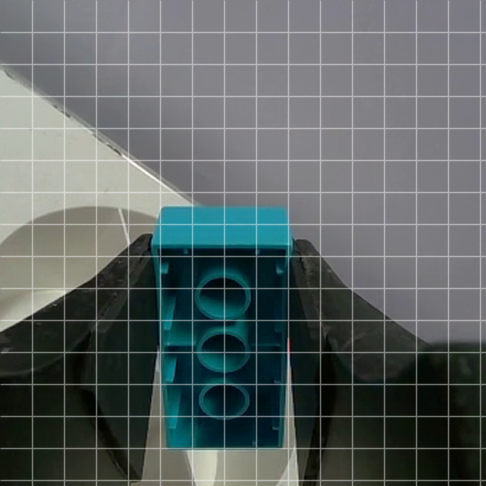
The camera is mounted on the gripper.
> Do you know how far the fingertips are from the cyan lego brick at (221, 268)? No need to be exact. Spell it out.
Two centimetres.
